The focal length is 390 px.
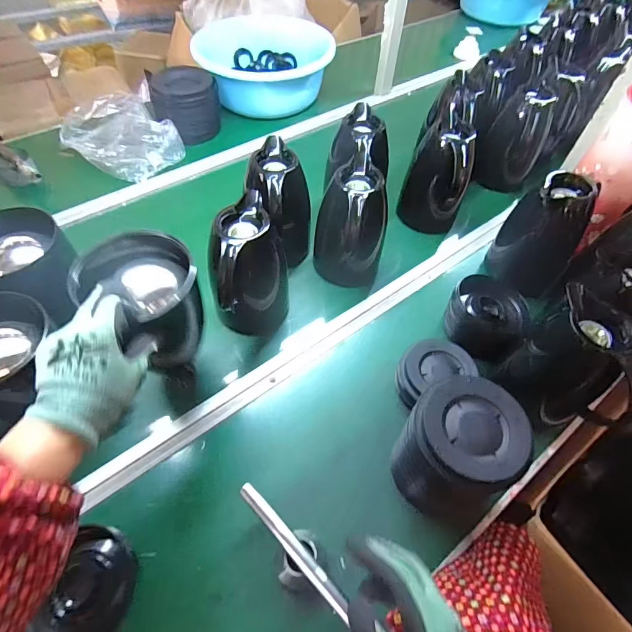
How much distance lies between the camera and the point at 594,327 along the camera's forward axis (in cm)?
49.3

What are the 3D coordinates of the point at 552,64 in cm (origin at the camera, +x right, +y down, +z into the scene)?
(55.6, -59.1, 91.2)

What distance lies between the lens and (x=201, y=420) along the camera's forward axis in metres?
0.586

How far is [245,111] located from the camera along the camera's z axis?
3.464 ft

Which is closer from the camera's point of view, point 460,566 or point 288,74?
point 460,566

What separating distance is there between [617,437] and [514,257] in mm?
375

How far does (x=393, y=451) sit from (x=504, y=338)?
25.7cm

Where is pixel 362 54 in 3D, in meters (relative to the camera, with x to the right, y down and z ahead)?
(0.143, -0.795, 1.180)

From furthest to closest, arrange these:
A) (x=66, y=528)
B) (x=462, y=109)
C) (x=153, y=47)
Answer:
1. (x=153, y=47)
2. (x=462, y=109)
3. (x=66, y=528)

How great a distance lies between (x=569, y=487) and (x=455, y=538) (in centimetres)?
35.4

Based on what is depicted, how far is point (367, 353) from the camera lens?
65.5 cm

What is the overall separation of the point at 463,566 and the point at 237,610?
0.882 ft

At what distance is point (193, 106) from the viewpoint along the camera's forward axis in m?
0.950

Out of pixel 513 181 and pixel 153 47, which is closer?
pixel 513 181

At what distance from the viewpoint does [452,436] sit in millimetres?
407

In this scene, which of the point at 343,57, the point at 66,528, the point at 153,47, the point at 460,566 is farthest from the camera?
the point at 153,47

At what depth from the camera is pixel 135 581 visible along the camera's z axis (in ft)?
1.525

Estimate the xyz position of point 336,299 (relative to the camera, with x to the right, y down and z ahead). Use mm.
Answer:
(40, -32, 754)

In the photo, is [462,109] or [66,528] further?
[462,109]

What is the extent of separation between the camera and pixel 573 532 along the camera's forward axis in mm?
683

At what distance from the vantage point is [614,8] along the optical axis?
116.6cm

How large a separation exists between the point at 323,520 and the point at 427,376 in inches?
9.94

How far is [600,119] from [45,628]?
1143 millimetres
